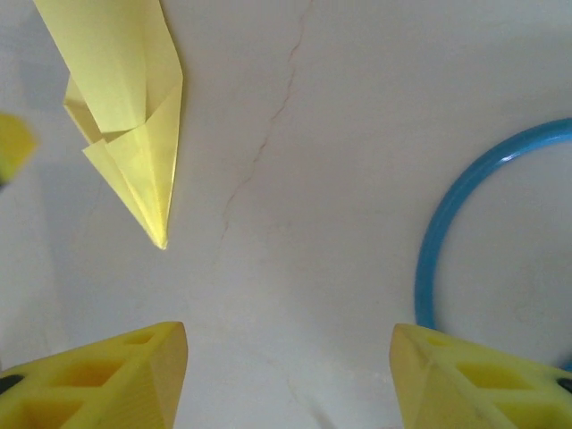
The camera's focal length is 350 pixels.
Prompt: How far must you still advance to be level with the paper at (116,46) (meters)?
Response: 0.212 m.

Prompt: vertical offset, wrist-cam image, gripper line to the paper at (116,46)
Give it in meters.
Response: 0.067 m up.

